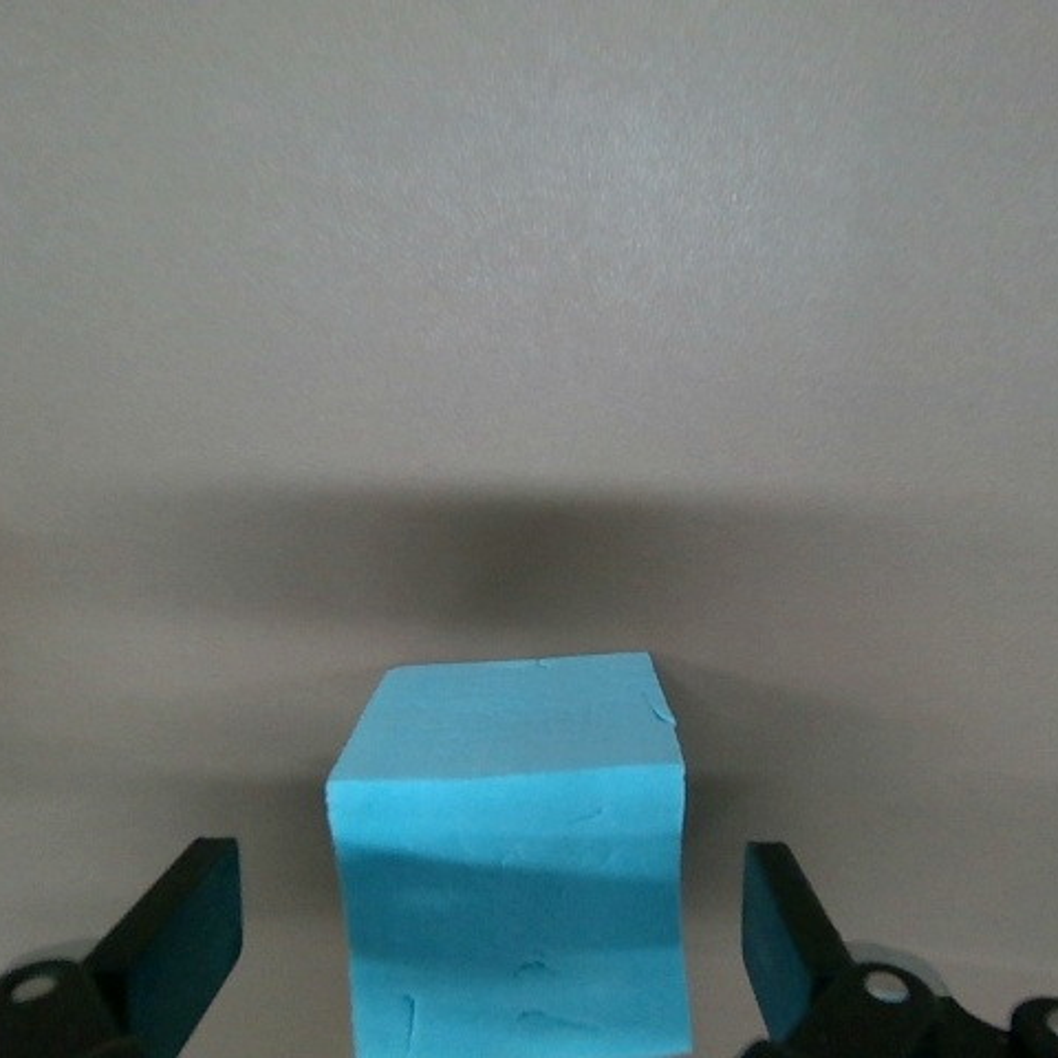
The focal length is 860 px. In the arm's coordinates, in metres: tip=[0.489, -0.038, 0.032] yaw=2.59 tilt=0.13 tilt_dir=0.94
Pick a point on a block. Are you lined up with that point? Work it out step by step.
Block: pixel (510, 871)
Spot straight below the gripper: (495, 861)
Gap right in the picture ~ 0.005 m
Gap up in the picture ~ 0.010 m
Picture right, in the arm's axes = (cos(yaw), sin(yaw)) = (cos(2.59), sin(2.59)) = (-0.852, 0.524)
Picture up, in the arm's axes = (-sin(yaw), cos(yaw)) = (-0.524, -0.852)
Move = gap right * picture right + gap up * picture up = 0.005 * (-0.852, 0.524) + 0.010 * (-0.524, -0.852) = (-0.010, -0.006) m
New position = tip + move = (0.489, -0.038) + (-0.010, -0.006) = (0.479, -0.044) m
Length of the move = sqrt((-0.010)**2 + (-0.006)**2) = 0.012 m
Lined up (within 0.02 m)? 0.012 < 0.02, so yes
